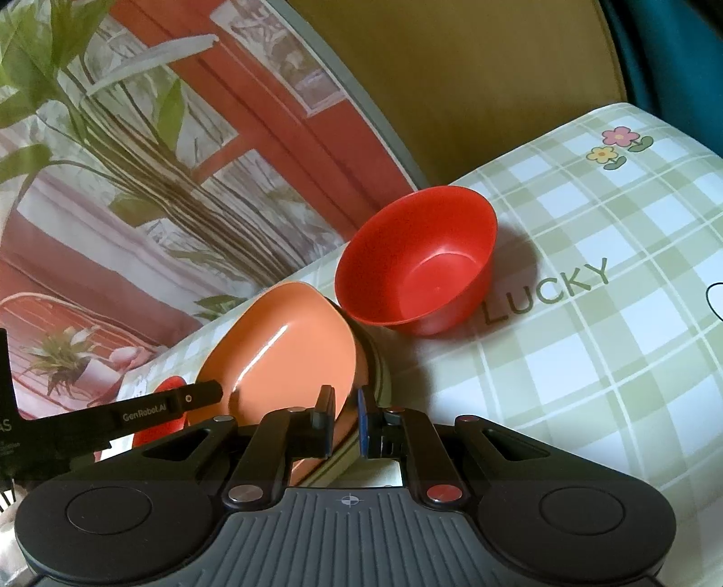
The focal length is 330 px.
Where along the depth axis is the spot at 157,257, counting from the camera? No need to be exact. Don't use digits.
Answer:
Sixteen inches.
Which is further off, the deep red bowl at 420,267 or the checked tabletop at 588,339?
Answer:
The deep red bowl.
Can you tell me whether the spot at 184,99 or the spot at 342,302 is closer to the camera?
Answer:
The spot at 342,302.
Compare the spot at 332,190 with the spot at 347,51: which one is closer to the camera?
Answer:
The spot at 347,51.
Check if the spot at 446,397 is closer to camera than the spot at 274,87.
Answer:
Yes.
